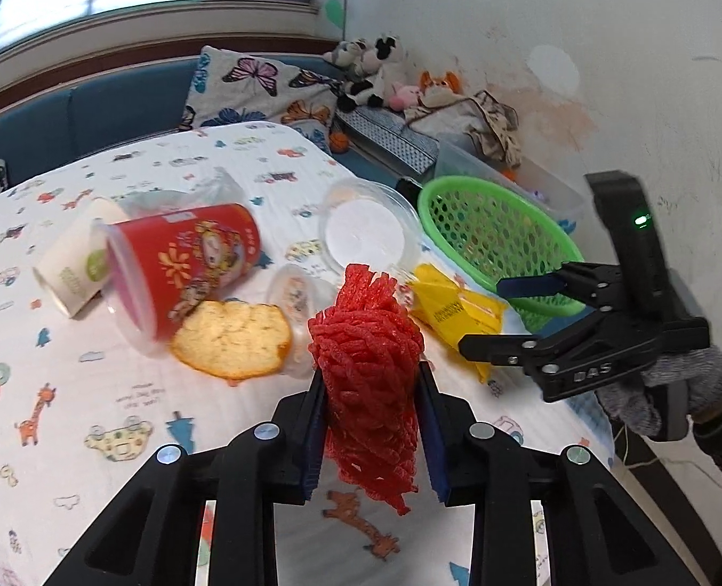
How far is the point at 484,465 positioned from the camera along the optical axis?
0.07 meters

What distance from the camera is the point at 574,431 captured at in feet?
0.69

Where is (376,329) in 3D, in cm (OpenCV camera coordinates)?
(0.5, 1.3, 11.3)

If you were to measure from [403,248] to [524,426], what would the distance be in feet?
0.62

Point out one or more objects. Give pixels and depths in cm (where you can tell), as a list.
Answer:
- green basket (483, 230): 53.5 cm
- yellow snack bag (457, 310): 21.7 cm
- small clear cup (297, 294)
- printed tablecloth (78, 395)
- white cup (73, 267)
- round clear lid (366, 235)

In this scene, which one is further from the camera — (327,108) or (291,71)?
(327,108)

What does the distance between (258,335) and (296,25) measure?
2.11 m

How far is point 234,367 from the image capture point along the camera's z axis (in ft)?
0.64

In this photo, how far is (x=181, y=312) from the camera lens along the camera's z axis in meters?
0.19

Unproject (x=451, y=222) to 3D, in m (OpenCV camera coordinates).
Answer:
(0.149, -0.116, 0.519)

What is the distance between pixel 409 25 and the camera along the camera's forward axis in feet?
3.44

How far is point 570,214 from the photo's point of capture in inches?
26.88

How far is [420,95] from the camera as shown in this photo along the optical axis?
1058 mm

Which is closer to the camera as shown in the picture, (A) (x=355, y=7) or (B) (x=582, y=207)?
(B) (x=582, y=207)

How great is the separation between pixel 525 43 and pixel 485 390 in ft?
3.70

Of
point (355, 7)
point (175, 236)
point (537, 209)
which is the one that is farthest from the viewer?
point (355, 7)

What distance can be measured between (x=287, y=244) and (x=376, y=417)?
0.734 ft

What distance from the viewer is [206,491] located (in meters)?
0.06
